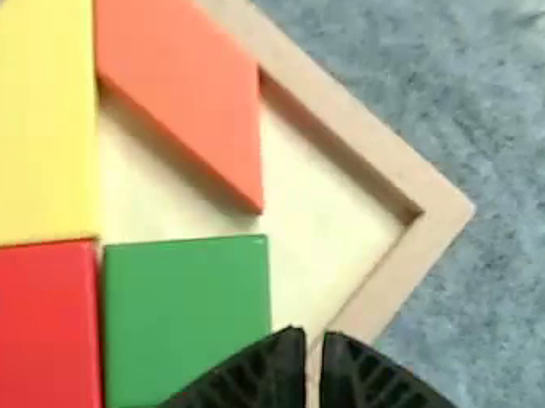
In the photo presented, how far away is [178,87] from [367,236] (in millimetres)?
56

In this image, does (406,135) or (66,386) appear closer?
(66,386)

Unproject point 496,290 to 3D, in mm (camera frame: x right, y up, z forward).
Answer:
(56, -22, 176)

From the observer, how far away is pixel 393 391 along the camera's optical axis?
0.107 meters

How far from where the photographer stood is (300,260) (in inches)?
6.78

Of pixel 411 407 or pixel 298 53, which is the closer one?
pixel 411 407

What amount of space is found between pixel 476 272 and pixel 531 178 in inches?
1.14

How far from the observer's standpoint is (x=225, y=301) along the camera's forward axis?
0.526 ft

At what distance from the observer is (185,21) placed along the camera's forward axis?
16.8 cm

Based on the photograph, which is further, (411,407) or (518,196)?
(518,196)

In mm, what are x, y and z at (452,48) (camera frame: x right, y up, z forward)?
(46, 40, 183)

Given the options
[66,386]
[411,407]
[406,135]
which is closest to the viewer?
[411,407]

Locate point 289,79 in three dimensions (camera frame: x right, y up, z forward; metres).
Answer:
(0.004, 0.029, 0.170)

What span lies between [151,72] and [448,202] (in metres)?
0.075

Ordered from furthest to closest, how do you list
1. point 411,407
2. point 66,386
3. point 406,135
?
point 406,135 > point 66,386 > point 411,407

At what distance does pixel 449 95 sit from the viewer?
0.181 meters

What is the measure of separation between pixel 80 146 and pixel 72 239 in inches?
0.80

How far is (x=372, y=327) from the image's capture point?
168mm

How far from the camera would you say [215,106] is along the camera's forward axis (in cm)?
16.7

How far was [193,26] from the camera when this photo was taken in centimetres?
16.9

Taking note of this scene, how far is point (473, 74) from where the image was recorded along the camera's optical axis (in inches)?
7.19

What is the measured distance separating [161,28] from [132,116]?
2.1 centimetres

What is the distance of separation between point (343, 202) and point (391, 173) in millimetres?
14
